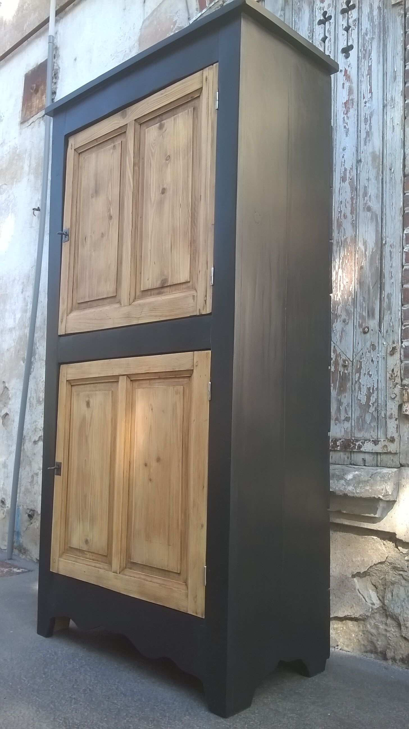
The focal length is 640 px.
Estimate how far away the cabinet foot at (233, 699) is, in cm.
166.9
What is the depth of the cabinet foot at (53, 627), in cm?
220.5
